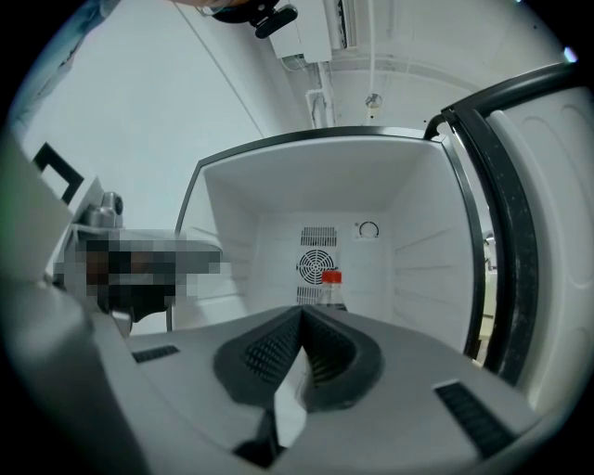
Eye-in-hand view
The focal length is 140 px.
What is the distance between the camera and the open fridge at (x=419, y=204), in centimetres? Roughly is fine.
17 centimetres

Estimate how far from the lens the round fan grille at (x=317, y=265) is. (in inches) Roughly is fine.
13 inches

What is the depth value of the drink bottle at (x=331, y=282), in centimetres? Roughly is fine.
19 centimetres

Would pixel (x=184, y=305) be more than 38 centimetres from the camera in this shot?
No

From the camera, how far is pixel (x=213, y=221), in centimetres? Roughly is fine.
24 centimetres

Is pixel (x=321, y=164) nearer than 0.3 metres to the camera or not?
Yes

